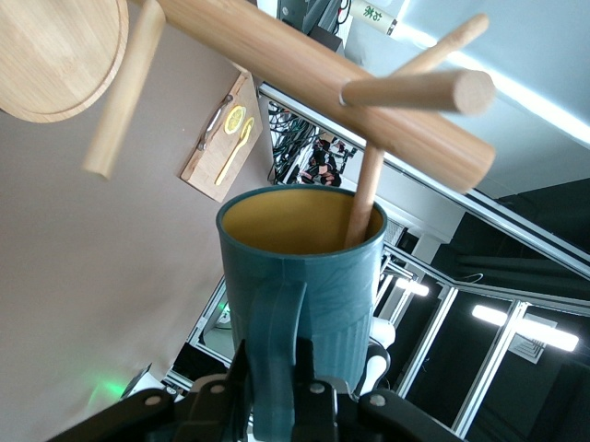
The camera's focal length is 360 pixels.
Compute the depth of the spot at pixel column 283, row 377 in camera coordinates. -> About 12.4 cm.
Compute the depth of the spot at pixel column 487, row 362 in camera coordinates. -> About 127.4 cm.
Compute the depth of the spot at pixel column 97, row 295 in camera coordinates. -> About 58.1 cm.
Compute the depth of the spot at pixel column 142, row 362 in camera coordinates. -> About 117.0 cm.
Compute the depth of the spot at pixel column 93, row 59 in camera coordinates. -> About 30.8 cm.
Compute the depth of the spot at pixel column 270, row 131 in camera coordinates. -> About 117.9 cm.
